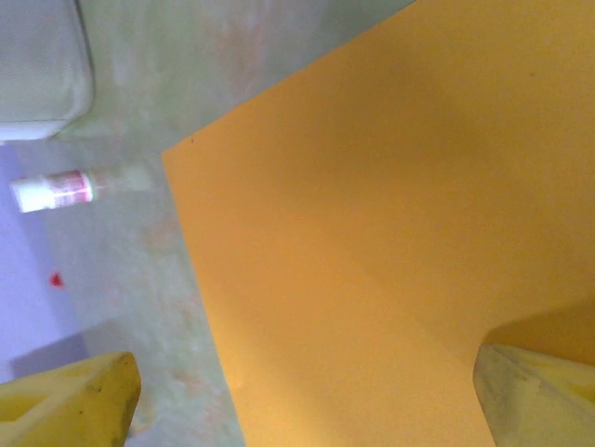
> Q: how far are the fingertips from the pink-labelled bottle at pixel (50, 191), in cm?
Roughly 28.8 centimeters
